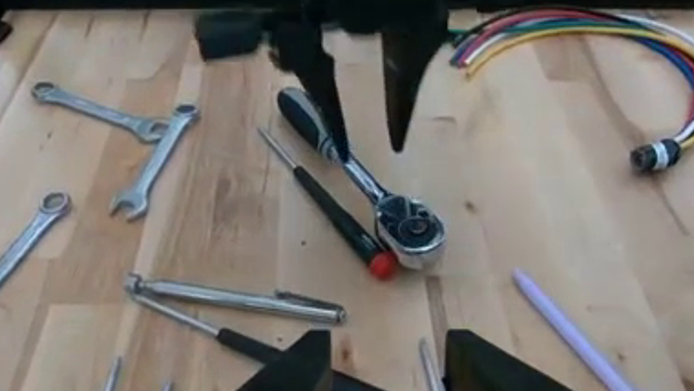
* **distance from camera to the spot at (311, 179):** 407 mm
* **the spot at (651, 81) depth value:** 515 mm
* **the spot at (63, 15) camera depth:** 569 mm
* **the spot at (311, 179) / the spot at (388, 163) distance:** 60 mm
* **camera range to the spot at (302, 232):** 381 mm
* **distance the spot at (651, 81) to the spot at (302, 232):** 338 mm
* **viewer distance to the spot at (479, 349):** 93 mm
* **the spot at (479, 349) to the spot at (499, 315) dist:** 260 mm
